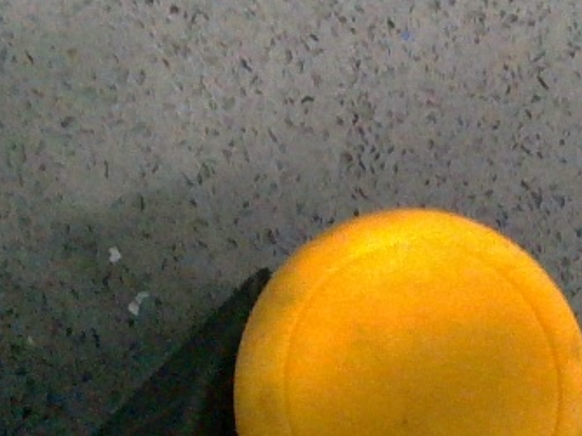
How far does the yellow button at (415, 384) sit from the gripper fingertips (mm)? 29
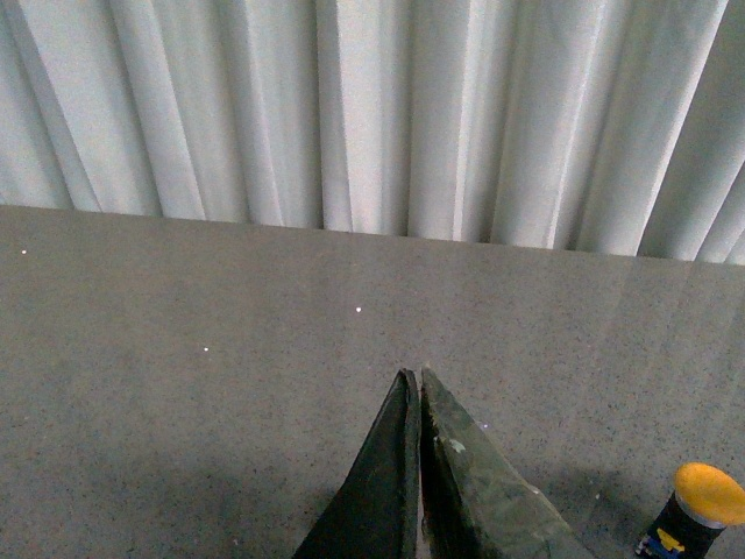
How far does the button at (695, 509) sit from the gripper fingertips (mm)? 242
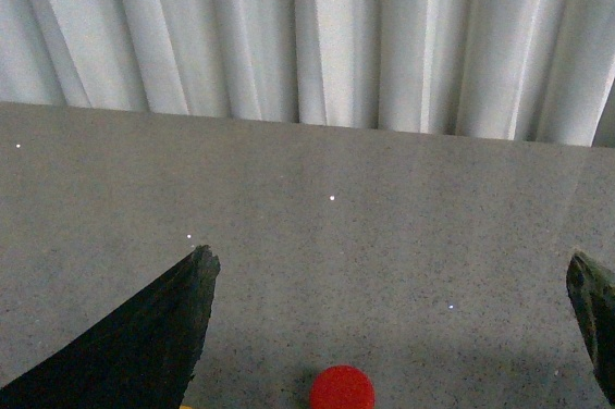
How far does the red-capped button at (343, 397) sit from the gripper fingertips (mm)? 184
